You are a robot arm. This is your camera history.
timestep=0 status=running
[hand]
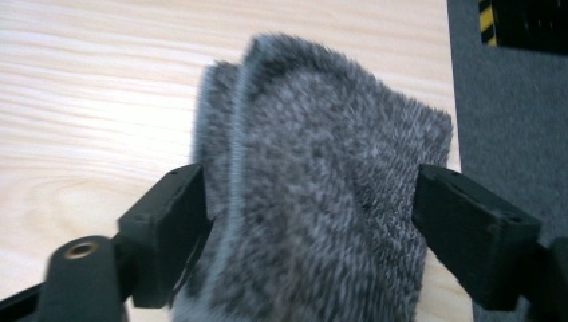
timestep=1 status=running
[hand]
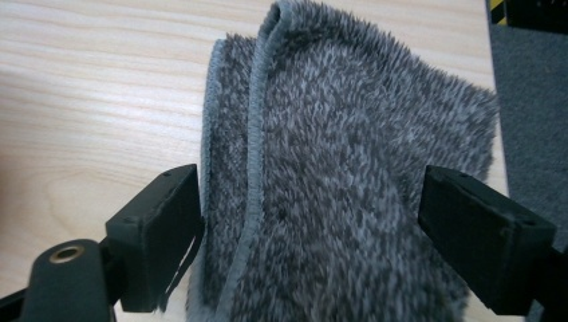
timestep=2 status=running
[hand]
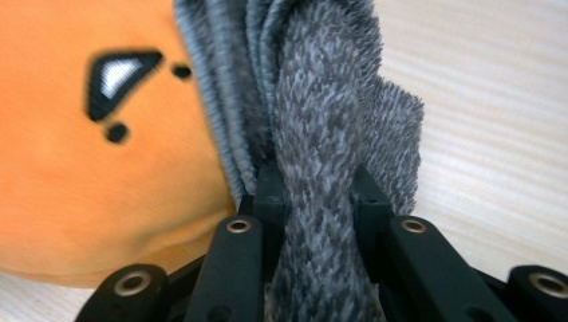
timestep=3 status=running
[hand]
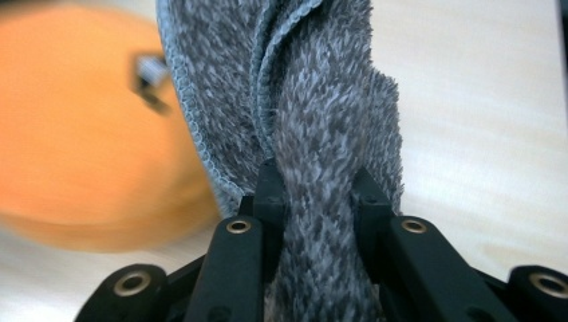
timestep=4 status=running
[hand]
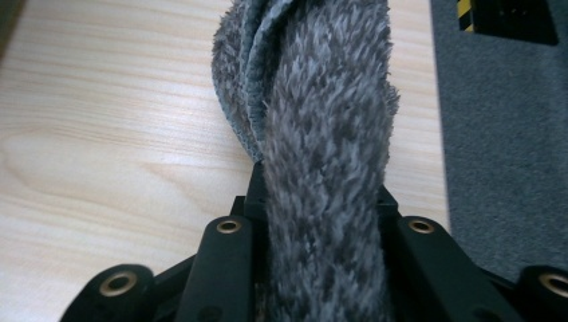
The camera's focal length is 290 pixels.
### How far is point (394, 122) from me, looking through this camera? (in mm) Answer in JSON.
{"value_mm": 155}

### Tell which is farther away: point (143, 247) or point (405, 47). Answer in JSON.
{"value": "point (405, 47)"}

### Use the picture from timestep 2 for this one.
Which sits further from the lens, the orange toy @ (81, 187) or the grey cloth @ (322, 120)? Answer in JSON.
{"value": "orange toy"}

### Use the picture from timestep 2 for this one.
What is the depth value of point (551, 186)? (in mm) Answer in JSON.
{"value_mm": 166}

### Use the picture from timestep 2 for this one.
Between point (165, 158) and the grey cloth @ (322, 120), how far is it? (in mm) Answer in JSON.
{"value_mm": 60}

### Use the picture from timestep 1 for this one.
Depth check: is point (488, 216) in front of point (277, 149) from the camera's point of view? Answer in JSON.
{"value": true}

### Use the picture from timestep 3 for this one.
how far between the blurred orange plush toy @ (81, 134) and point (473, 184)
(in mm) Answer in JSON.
{"value_mm": 277}

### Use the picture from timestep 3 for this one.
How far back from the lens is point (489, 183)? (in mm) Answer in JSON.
{"value_mm": 193}

